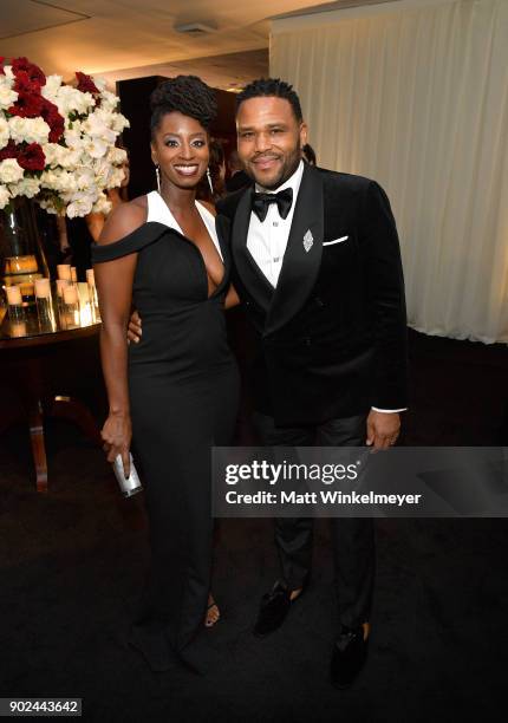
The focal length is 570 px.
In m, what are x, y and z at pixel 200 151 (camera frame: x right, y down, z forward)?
(-0.16, -0.61, 1.66)

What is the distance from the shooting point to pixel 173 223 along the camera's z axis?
1666mm

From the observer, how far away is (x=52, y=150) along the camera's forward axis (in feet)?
8.36

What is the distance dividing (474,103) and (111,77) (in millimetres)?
7189

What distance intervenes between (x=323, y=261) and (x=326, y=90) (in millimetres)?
5999

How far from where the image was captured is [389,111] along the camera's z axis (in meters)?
6.39

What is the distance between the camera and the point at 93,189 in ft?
8.98

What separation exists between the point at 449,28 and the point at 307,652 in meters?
6.07

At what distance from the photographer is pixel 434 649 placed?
2055 millimetres

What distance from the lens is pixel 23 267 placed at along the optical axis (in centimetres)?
290

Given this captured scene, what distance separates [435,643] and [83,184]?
2.46 metres

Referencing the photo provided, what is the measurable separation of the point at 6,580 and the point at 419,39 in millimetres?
6256

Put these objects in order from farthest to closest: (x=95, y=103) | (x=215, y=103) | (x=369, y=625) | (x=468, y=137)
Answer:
(x=468, y=137)
(x=95, y=103)
(x=369, y=625)
(x=215, y=103)

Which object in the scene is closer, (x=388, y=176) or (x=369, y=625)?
(x=369, y=625)

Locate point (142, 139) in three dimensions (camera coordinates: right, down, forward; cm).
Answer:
(-159, -316, 809)

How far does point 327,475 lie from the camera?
193 cm

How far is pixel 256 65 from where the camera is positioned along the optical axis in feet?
30.7

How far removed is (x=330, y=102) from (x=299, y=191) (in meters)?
5.84

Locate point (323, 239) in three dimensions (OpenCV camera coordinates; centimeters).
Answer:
(21, -36, 169)

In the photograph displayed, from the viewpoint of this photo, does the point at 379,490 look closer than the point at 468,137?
Yes

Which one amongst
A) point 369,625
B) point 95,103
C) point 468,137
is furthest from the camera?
point 468,137

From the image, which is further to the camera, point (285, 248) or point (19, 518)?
point (19, 518)

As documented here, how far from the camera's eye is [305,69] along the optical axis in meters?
6.98
